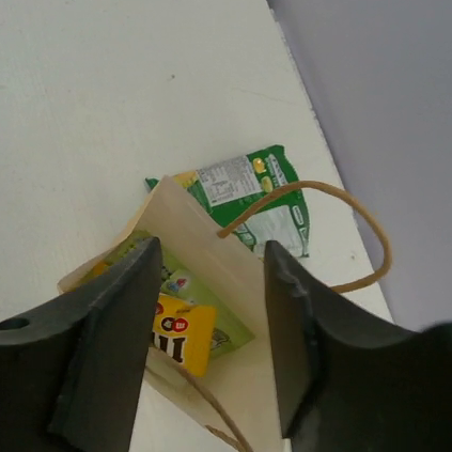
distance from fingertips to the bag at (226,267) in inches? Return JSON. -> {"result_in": 5.0}
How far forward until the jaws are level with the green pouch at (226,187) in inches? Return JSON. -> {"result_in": 8.3}
